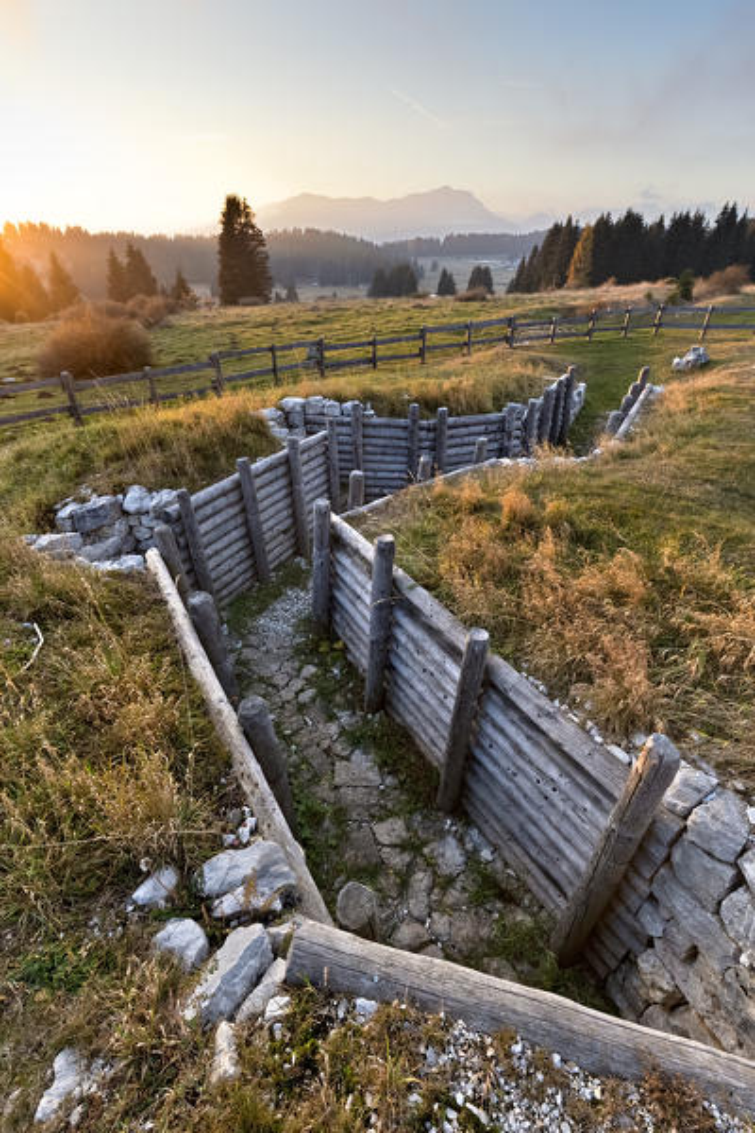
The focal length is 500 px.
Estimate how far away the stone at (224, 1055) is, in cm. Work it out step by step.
Edge pixels: (226, 1020), (220, 1082)
Physical size ≈ 26.1 cm
Size in pixels = √((226 - 220)² + (1082 - 1020)²) = 62 px
Depth = focal length × physical size / size in pixels = 500 × 26.1 / 62 = 210.5 cm
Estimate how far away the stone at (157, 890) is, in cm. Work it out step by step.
Edge pixels: (173, 867), (134, 907)
Physical size ≈ 32.4 cm
Size in pixels = √((173 - 134)² + (907 - 867)²) = 56 px
Depth = focal length × physical size / size in pixels = 500 × 32.4 / 56 = 289.3 cm
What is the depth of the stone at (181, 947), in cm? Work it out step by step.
Edge pixels: (162, 927), (207, 958)
Physical size ≈ 28.4 cm
Size in pixels = √((207 - 162)² + (958 - 927)²) = 55 px
Depth = focal length × physical size / size in pixels = 500 × 28.4 / 55 = 258.2 cm
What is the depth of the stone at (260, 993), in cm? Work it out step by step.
Edge pixels: (285, 960), (238, 1024)
Physical size ≈ 37.4 cm
Size in pixels = √((285 - 238)² + (1024 - 960)²) = 79 px
Depth = focal length × physical size / size in pixels = 500 × 37.4 / 79 = 236.7 cm
